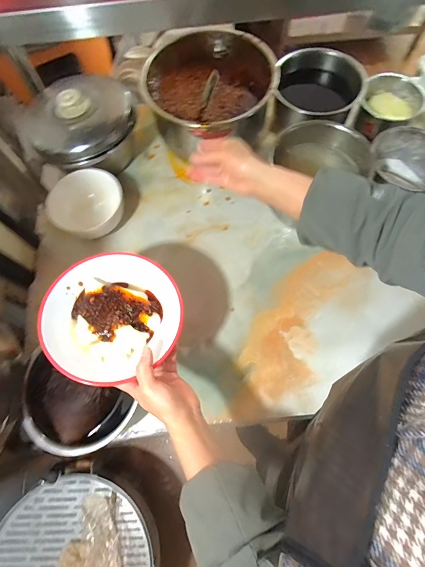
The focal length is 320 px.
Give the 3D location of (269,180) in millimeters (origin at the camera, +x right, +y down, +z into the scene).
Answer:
(83, -149, 458)

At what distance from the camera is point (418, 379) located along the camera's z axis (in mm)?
260

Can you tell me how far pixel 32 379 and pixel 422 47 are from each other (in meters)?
2.73

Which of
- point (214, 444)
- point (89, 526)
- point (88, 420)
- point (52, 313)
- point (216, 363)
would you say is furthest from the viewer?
point (89, 526)

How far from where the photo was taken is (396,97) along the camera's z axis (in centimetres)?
74.8

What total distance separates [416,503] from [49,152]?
773 mm

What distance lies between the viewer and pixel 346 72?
29.21 inches

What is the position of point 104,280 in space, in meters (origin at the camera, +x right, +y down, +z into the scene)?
(-0.175, -0.005, 0.514)

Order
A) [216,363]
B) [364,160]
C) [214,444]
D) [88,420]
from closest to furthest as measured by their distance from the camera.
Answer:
[214,444]
[88,420]
[216,363]
[364,160]

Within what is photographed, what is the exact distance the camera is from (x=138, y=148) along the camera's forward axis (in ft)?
2.65

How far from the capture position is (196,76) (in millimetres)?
743

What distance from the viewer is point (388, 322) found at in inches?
24.19

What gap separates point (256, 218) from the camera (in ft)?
2.33

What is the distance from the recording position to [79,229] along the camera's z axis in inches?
26.47

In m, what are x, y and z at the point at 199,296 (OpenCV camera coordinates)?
(-0.027, 0.026, 0.651)

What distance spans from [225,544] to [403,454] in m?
0.22

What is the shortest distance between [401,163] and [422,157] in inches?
1.65

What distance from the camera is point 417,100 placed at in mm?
726

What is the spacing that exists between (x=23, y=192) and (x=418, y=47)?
2.46 meters

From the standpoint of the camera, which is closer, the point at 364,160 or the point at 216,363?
the point at 216,363

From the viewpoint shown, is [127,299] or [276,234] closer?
[127,299]

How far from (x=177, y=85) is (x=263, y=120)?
0.22 metres

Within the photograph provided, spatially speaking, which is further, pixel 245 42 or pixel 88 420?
pixel 245 42
